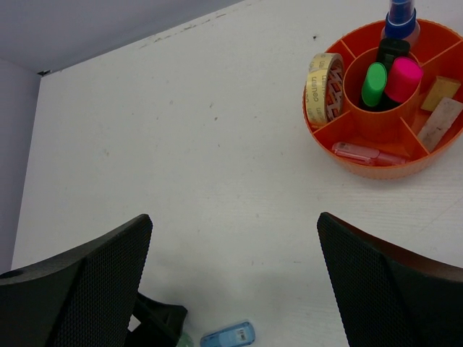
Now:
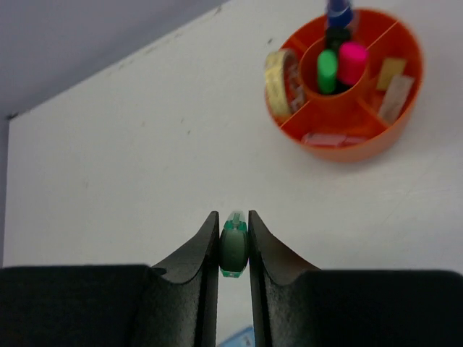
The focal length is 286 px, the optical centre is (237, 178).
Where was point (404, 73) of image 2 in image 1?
[454, 97]
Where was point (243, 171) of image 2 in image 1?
[265, 168]
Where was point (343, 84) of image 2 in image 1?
[389, 101]
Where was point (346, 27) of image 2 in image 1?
[404, 40]
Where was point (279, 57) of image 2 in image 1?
[326, 61]
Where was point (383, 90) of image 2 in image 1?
[428, 111]
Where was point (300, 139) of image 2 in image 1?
[330, 148]
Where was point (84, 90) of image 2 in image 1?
[117, 58]
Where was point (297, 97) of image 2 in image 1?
[335, 103]
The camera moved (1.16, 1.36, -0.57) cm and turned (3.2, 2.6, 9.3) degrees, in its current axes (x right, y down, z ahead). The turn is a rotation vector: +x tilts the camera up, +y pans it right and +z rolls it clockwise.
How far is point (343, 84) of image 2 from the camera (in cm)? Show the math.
In image 1: (389, 101)
Lens distortion: small
With the camera's turn undone = (389, 101) rotated by (-3.2, -2.6, -9.3) degrees = (358, 98)
Disparity in x = 358 - 343 = 15 px
Pixels from centre = 358 - 237 = 121 px
Depth = (focal length * move right - pixels from centre * move ahead) / disparity = (286 * 1.16 - 121 * (-0.57)) / 15 = (331.76 - (-68.97)) / 15 = 400.73 / 15 = 26.7 cm
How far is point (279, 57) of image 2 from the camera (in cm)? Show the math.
In image 1: (326, 61)
Lens distortion: small
With the camera's turn undone = (326, 61) rotated by (-3.2, -2.6, -9.3) degrees = (292, 69)
Disparity in x = 292 - 279 = 13 px
Pixels from centre = 292 - 237 = 55 px
Depth = (focal length * move right - pixels from centre * move ahead) / disparity = (286 * 1.16 - 55 * (-0.57)) / 13 = (331.76 - (-31.35)) / 13 = 363.11 / 13 = 27.9 cm
